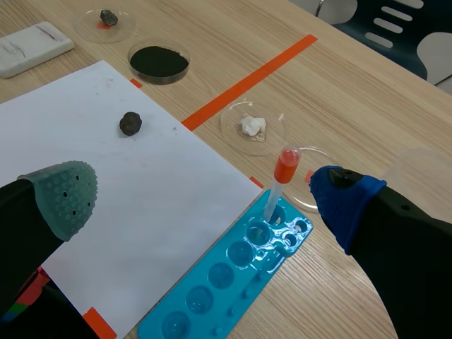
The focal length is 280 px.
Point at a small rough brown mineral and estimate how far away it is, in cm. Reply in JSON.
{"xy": [131, 121], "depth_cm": 32.5}
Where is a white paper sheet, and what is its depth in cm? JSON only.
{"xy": [170, 195], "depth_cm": 30.2}
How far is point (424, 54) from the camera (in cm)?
84.8
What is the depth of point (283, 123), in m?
0.381
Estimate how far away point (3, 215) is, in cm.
7.1
